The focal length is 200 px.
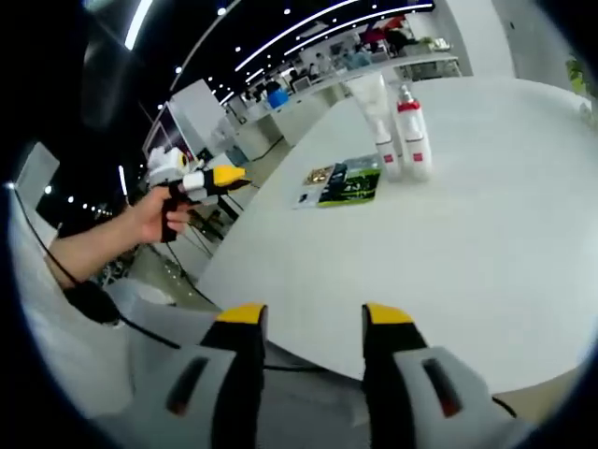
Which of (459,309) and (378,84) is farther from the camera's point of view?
(378,84)

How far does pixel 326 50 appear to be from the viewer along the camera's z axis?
3688 mm

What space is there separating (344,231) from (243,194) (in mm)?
2127

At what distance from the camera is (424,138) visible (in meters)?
0.24

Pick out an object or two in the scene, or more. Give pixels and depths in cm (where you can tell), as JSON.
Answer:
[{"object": "tall white tube", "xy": [376, 110], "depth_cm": 26.4}, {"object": "white round table", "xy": [486, 234]}]

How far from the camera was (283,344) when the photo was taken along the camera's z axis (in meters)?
0.22

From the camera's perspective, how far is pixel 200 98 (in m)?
3.48

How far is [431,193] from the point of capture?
0.873 feet

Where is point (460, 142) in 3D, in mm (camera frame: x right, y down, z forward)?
(312, -161, 301)

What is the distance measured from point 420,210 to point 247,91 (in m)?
5.82

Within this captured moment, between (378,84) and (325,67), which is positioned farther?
(325,67)

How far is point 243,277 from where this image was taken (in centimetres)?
34.9

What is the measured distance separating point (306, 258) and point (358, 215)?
4.26 inches

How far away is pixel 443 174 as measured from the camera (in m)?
0.28

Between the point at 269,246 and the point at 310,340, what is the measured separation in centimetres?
21.0

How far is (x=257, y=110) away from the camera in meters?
3.14

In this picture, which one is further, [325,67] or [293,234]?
[325,67]

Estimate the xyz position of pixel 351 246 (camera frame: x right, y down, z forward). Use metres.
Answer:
(0.058, 0.039, 0.279)
